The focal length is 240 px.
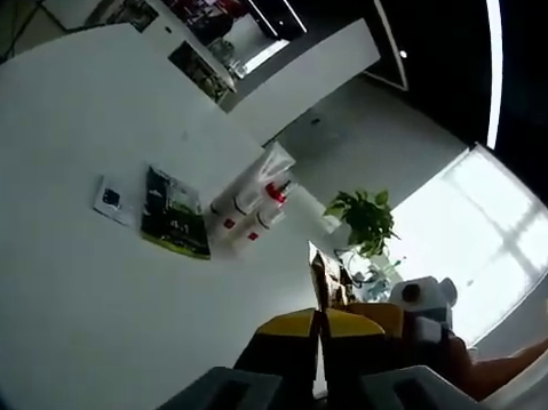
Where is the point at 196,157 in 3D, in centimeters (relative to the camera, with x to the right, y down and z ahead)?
(-18.6, -11.0, 54.4)

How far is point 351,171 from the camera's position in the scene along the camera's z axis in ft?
9.271

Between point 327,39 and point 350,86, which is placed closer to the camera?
point 327,39

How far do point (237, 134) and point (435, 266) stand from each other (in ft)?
7.010

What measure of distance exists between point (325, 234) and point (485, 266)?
6.102 feet

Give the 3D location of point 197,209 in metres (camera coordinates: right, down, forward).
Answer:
(-0.134, 0.008, 0.407)

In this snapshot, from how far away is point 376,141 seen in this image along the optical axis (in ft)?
9.240

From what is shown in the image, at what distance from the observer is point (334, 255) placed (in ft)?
3.368

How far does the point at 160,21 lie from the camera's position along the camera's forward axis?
4.847 feet

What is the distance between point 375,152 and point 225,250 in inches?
110.23

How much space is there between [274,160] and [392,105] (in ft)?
10.832

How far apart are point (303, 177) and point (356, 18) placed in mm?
2201

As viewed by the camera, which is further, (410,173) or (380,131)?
(380,131)

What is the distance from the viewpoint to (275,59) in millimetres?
2593

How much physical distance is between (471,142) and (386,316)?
3.080m

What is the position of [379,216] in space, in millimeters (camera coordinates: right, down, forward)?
(511, 59, 1102)

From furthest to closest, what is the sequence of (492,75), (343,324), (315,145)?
(315,145) → (492,75) → (343,324)

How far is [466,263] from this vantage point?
173.6 centimetres

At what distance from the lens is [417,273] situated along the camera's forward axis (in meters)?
1.999

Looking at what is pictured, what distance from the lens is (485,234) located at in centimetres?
170.2

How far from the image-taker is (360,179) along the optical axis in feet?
8.933

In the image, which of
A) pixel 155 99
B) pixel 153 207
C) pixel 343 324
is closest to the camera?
pixel 343 324

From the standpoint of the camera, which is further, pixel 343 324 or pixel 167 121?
pixel 167 121
